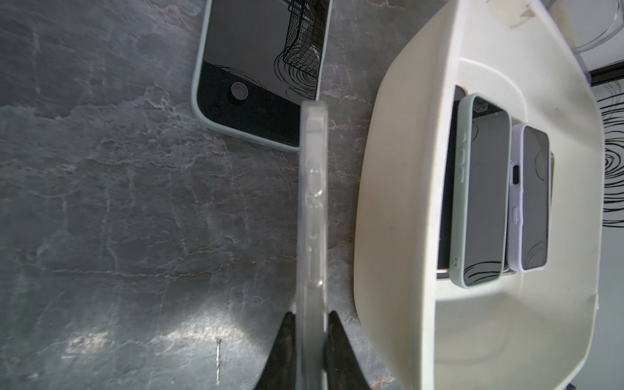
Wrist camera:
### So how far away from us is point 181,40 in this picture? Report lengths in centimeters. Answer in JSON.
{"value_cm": 11.8}

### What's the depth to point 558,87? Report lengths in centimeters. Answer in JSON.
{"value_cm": 22.5}

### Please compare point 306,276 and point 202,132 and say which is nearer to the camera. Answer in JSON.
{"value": "point 306,276"}

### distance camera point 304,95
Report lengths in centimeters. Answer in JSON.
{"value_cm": 14.5}

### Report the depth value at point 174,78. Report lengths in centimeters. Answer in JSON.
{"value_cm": 11.7}

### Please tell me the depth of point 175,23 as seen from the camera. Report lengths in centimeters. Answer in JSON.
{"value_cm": 11.6}

